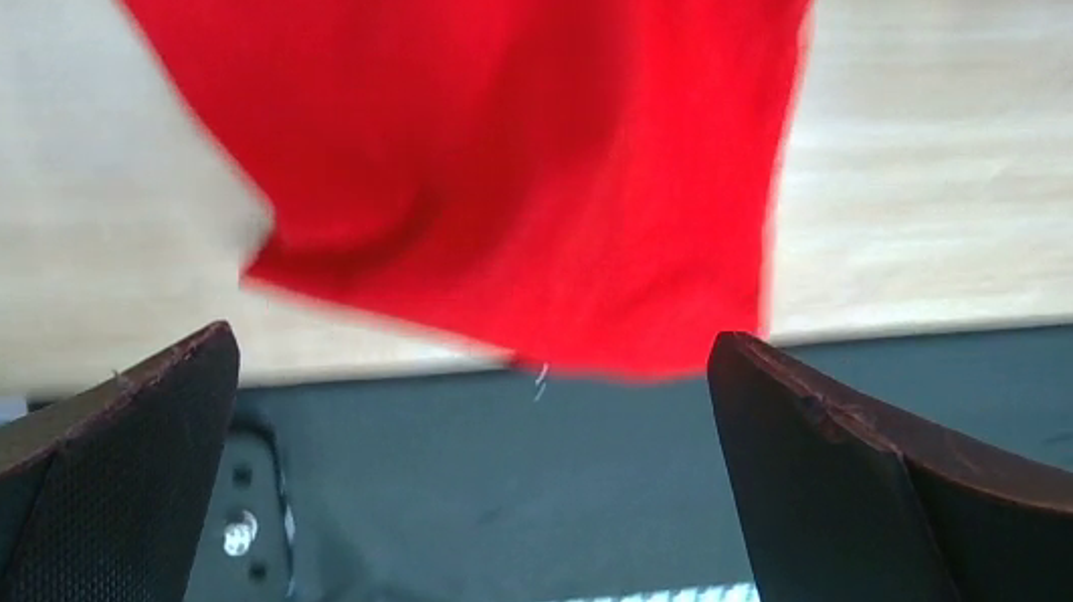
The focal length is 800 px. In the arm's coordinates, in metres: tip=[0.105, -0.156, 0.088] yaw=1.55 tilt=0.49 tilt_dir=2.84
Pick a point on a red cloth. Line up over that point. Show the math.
Red cloth: at (479, 13)
Where the gripper would land: (444, 226)
Error right in the image: about 0.012 m
Error up in the image: about 0.052 m
Image right, in the arm's axes = (cos(yaw), sin(yaw)) = (cos(1.55), sin(1.55)) = (0.021, 1.000)
Image up, in the arm's axes = (-sin(yaw), cos(yaw)) = (-1.000, 0.021)
Move = error right * image right + error up * image up = 0.012 * (0.021, 1.000) + 0.052 * (-1.000, 0.021) = (-0.052, 0.013) m
Target = tip + move = (0.105, -0.156) + (-0.052, 0.013) = (0.053, -0.143) m
Distance to move = sqrt((-0.052)^2 + 0.013^2) = 0.054 m
Lined up already (within 0.02 m)? 0.054 >= 0.02, so no
